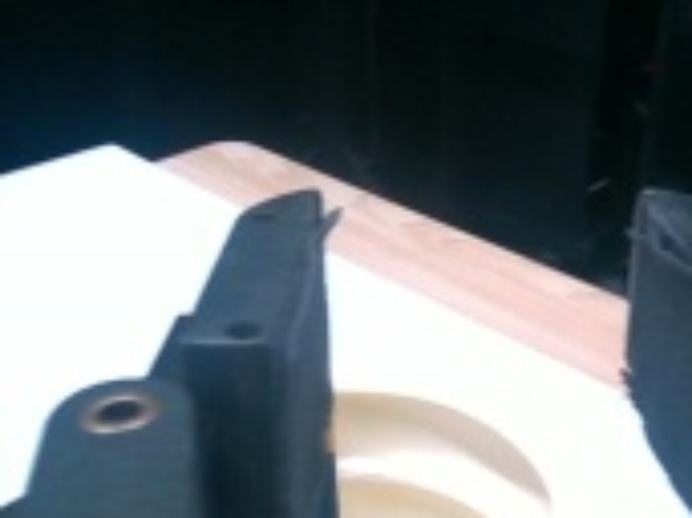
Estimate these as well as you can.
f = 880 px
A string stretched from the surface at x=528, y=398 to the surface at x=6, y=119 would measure 104.2 cm.
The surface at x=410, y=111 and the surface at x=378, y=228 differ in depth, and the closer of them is the surface at x=378, y=228.
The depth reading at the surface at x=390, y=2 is 144.8 cm.
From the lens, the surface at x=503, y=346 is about 40.5 cm away.
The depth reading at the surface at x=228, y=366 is 7.4 cm.
